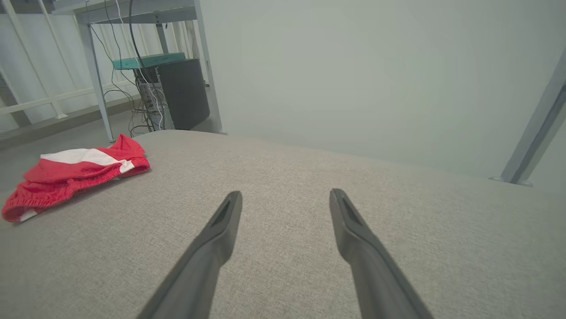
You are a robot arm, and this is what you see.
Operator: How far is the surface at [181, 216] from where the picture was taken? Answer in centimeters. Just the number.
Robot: 27.5
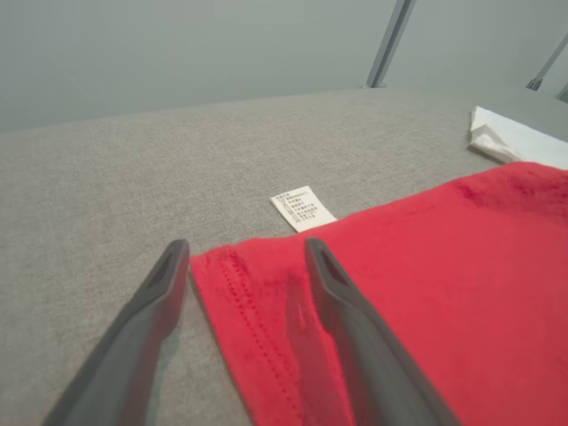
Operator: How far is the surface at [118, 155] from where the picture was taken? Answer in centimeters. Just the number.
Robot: 17.3
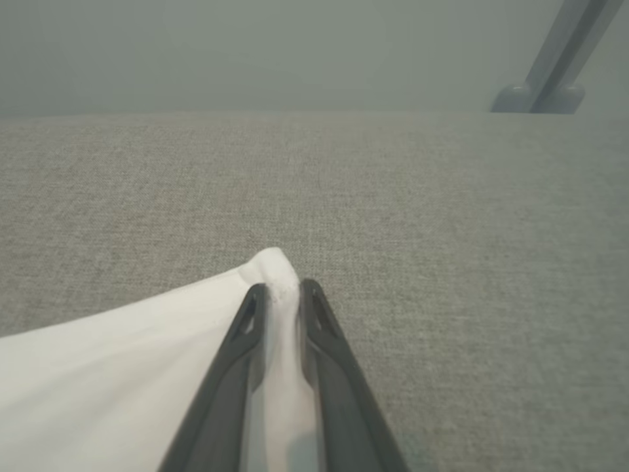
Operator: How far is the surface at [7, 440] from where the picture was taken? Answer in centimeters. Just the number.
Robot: 8.0
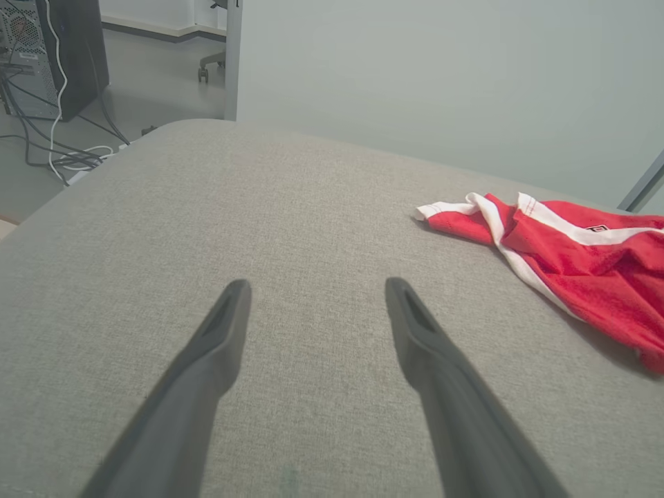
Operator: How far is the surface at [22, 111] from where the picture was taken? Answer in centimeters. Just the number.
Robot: 108.1
